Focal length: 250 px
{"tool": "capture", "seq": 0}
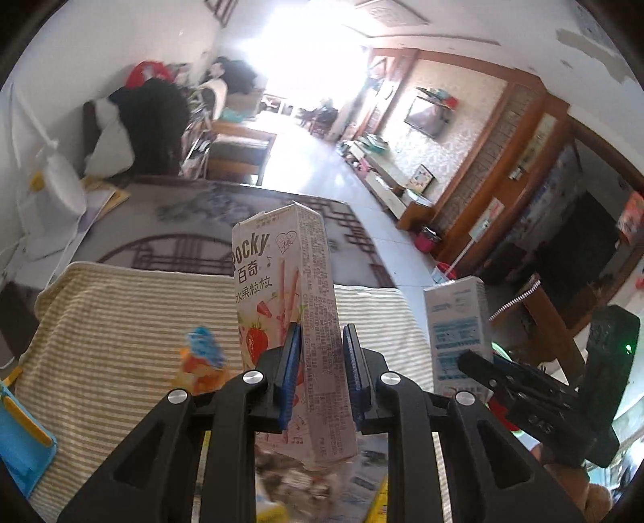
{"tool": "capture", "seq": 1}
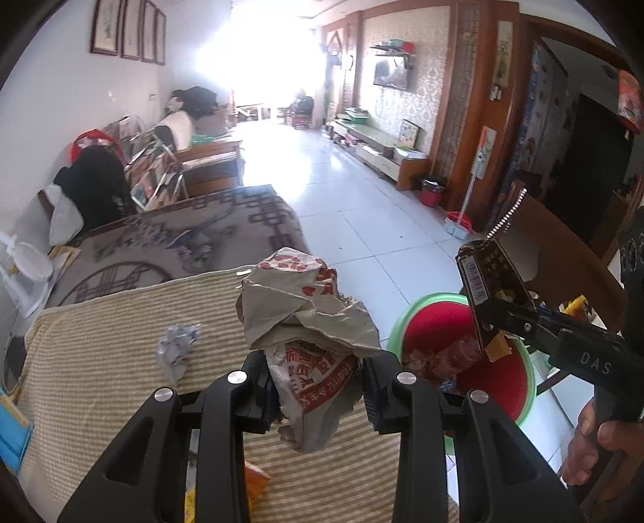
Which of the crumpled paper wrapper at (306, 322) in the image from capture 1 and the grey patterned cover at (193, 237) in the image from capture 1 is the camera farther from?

the grey patterned cover

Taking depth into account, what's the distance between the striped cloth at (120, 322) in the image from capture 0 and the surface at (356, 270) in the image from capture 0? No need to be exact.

about 0.5 m

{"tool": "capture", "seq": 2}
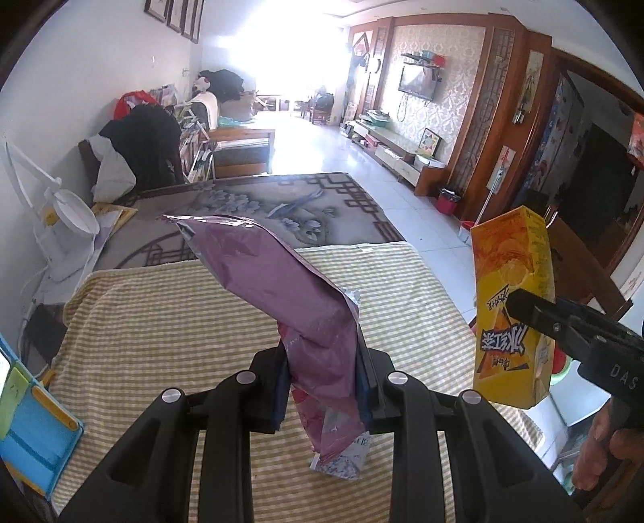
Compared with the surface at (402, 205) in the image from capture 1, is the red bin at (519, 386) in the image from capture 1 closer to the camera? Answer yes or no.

yes

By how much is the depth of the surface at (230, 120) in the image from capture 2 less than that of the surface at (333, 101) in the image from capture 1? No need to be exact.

1.6 m

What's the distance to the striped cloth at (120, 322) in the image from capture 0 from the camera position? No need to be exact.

about 0.3 m

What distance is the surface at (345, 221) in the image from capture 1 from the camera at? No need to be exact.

about 1.9 m

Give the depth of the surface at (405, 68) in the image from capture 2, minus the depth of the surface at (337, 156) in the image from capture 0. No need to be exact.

-1.5 m

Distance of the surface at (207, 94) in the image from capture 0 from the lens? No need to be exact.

about 1.3 m

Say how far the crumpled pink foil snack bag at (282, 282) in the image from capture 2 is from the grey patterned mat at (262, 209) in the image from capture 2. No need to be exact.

about 0.5 m

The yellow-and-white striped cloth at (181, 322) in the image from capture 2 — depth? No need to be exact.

about 0.3 m

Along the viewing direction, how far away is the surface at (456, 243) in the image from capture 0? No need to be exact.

about 2.3 m

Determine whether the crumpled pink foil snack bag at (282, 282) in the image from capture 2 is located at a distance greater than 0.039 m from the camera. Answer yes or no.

yes

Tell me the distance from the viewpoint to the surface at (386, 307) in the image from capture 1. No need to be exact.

about 1.3 m

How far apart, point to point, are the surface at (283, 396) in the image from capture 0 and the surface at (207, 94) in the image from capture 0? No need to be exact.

about 2.0 m

